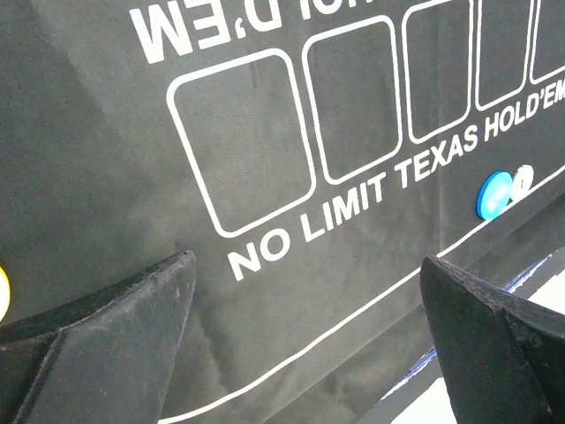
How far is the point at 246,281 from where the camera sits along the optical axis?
9.79 inches

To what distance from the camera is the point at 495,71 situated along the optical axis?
0.993 feet

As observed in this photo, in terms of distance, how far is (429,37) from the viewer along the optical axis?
0.255 metres

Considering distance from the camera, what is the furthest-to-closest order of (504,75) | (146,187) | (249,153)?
(504,75)
(249,153)
(146,187)

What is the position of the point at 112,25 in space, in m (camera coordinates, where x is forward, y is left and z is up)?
(0.166, 0.071, 0.078)

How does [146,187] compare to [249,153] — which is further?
[249,153]

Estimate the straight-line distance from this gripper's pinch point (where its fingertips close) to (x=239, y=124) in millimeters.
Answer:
95

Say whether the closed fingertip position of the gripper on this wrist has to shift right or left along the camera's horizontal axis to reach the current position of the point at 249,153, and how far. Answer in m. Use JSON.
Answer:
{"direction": "left", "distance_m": 0.027}

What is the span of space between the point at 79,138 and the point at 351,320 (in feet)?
0.796

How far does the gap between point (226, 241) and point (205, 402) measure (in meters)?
0.123

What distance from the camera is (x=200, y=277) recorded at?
9.10 inches

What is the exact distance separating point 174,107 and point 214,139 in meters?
0.026

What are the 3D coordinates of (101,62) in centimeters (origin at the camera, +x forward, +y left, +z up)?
(16.9, 7.7, 6.4)

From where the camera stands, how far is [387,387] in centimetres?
38.8

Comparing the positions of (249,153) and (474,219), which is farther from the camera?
(474,219)

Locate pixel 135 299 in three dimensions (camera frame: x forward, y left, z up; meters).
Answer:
(0.103, 0.039, -0.023)

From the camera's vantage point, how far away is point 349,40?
0.736ft

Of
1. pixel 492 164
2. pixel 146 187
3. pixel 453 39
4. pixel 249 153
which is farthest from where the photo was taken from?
pixel 492 164

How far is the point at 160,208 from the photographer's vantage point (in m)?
0.204

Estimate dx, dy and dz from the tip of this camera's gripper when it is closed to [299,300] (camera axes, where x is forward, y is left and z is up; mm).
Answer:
(131, -4, -46)

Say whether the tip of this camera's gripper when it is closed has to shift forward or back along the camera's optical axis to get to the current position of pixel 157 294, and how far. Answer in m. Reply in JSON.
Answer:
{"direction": "back", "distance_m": 0.032}

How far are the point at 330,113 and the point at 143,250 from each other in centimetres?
13.4

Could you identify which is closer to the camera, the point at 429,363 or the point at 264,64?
the point at 264,64

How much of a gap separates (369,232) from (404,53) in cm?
13.0

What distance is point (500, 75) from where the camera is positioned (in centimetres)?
30.7

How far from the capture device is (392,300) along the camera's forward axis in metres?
0.341

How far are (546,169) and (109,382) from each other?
18.64 inches
